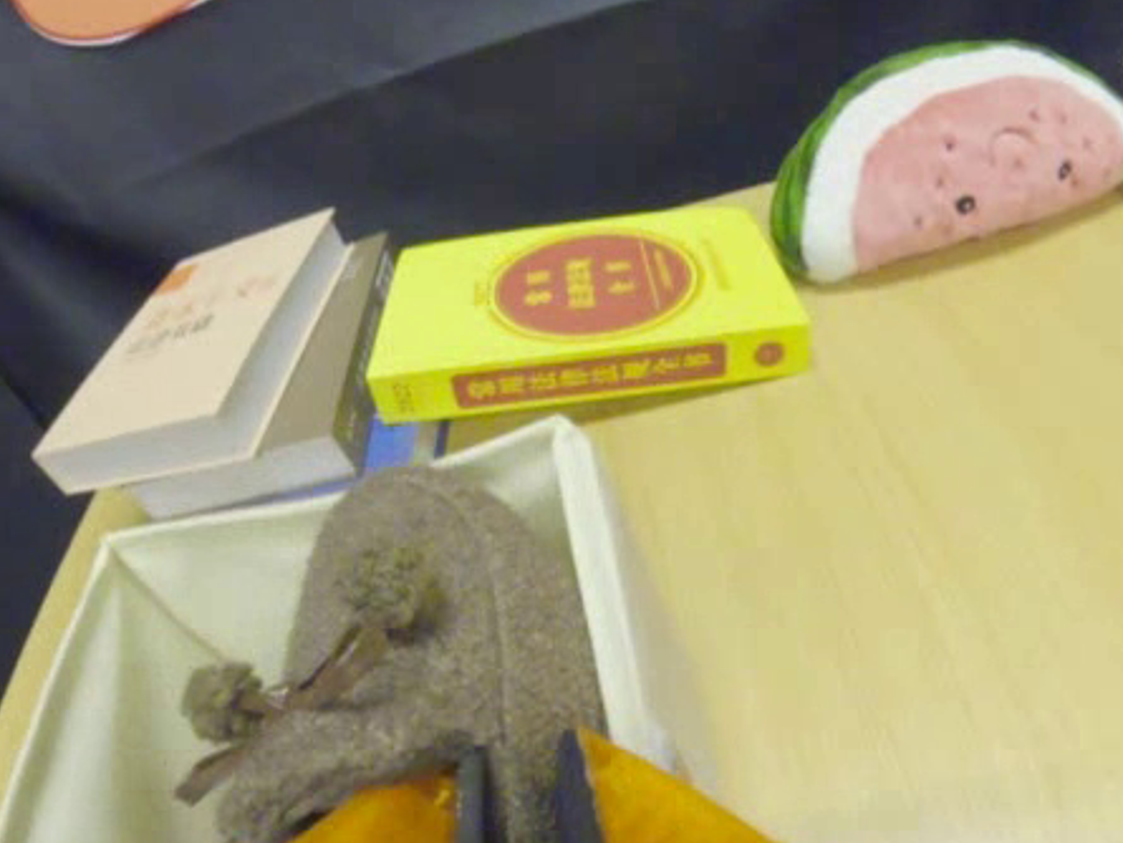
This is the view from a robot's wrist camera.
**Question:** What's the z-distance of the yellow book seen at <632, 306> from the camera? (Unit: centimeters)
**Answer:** Depth: 50.4 centimeters.

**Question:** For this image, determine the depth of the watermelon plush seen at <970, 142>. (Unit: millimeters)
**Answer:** I'd say 475 millimeters.

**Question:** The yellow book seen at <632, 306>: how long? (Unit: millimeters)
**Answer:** I'd guess 271 millimeters.

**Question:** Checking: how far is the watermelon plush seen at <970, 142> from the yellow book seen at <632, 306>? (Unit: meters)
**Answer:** They're about 0.271 meters apart.

